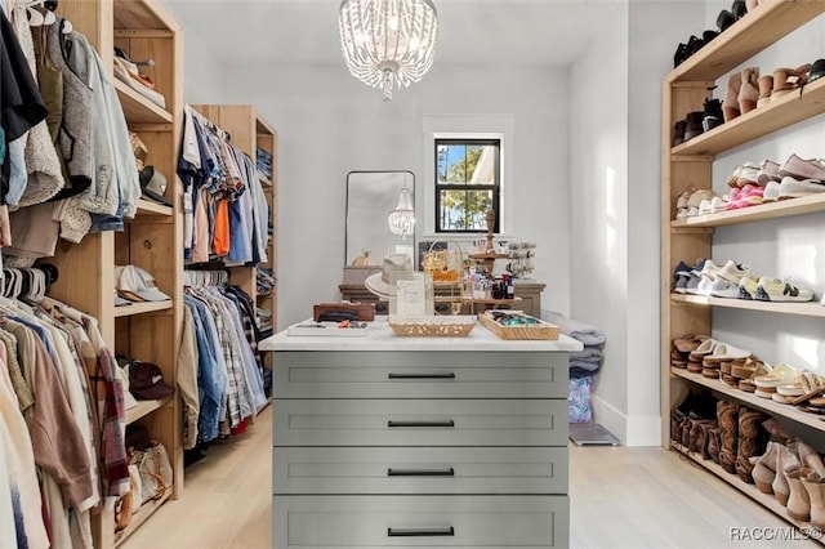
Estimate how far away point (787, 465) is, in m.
2.168
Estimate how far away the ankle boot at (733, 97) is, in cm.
257.4
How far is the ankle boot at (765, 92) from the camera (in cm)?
231.4
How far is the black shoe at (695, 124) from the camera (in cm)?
284.4
